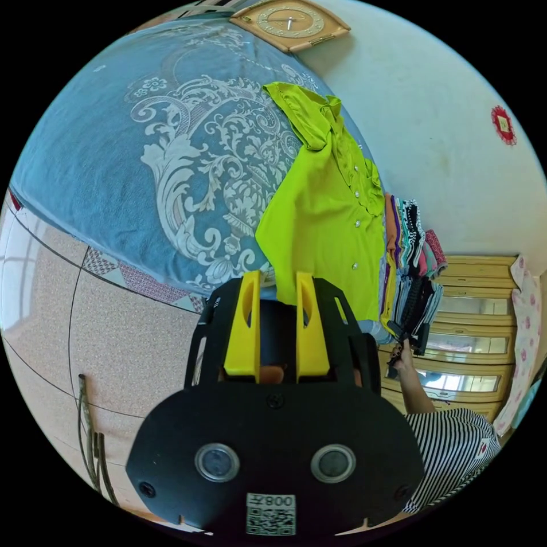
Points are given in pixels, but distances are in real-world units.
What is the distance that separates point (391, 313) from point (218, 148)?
1.311 m

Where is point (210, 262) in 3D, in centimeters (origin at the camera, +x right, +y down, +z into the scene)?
(-8.7, -1.6, 21.2)

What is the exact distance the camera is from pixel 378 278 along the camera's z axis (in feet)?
2.534

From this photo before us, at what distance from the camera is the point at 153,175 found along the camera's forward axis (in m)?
0.145

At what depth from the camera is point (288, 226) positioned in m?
0.267

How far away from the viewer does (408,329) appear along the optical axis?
43.74 inches

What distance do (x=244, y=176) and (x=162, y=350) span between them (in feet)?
2.947

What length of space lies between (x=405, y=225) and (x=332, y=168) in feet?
3.056

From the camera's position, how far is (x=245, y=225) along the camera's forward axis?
0.239m

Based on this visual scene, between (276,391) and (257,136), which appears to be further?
(257,136)

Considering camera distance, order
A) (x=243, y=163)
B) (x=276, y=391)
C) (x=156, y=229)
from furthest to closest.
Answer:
1. (x=243, y=163)
2. (x=156, y=229)
3. (x=276, y=391)

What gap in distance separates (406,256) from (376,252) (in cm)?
55.6

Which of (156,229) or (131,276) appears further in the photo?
(131,276)

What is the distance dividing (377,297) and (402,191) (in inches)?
45.60

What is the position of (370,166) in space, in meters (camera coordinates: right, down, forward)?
(0.508, -0.570, 0.648)

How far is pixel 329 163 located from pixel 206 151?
0.395 meters

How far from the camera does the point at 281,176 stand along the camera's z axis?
29.9 cm

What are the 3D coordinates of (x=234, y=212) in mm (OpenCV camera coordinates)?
(-58, -91, 227)

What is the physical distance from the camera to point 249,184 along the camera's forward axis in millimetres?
246

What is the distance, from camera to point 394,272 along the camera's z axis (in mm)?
1050

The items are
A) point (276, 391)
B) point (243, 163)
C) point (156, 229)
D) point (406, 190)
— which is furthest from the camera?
point (406, 190)

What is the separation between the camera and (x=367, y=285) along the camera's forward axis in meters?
0.631
